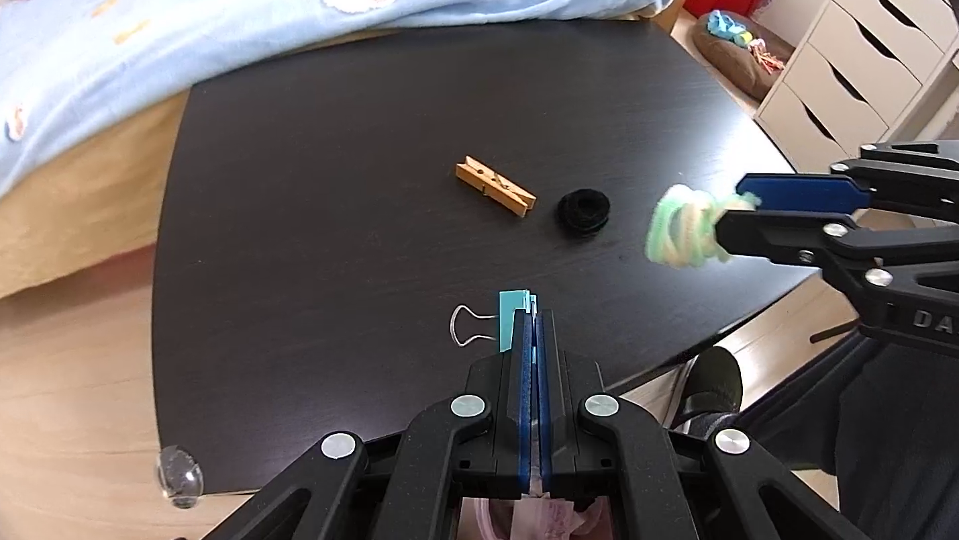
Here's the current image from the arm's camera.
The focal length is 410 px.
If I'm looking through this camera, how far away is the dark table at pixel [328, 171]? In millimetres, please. ~284mm
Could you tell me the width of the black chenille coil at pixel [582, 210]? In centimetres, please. ~3.8cm
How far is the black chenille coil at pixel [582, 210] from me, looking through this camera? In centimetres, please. ~29.2cm
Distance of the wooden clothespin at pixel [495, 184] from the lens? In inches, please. ~11.2in
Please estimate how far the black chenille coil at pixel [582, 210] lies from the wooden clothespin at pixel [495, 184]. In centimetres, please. ~6.4cm
